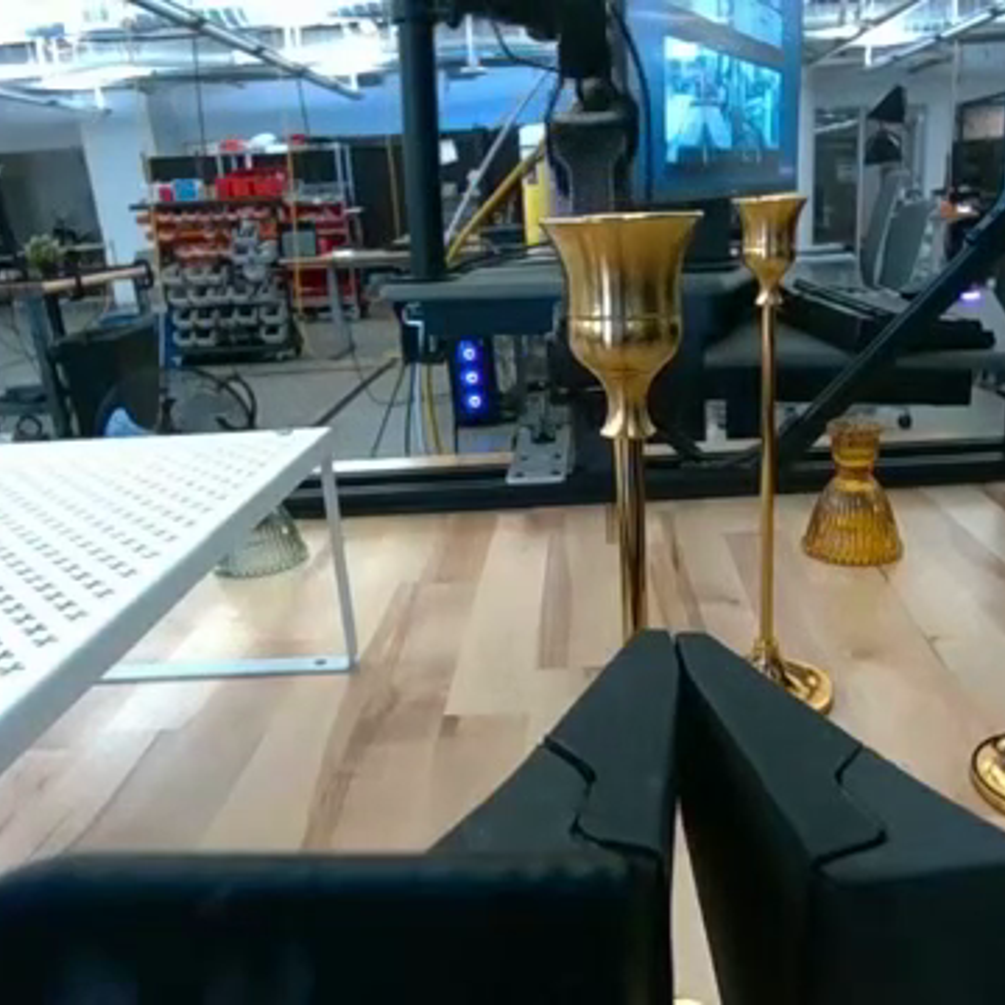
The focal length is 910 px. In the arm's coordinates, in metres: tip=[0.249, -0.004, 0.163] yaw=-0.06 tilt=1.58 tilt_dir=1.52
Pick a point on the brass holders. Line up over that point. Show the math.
Brass holders: pixel (623, 308)
Where the gripper would land: below the picture
Error right in the picture ≈ -0.002 m
Error up in the picture ≈ 0.090 m
Picture right, in the arm's axes = (cos(yaw), sin(yaw)) = (cos(-0.06), sin(-0.06)) = (0.998, -0.060)
Picture up, in the arm's axes = (-sin(yaw), cos(yaw)) = (0.060, 0.998)
Move = error right × picture right + error up × picture up = -0.002 × (0.998, -0.060) + 0.090 × (0.060, 0.998) = (0.003, 0.090) m
Target = tip + move = (0.249, -0.004) + (0.003, 0.090) = (0.252, 0.086) m
Distance to move = √(0.003² + 0.090²) = 0.090 m
Lined up before the move (within 0.02 m)? 0.090 ≥ 0.02, so no
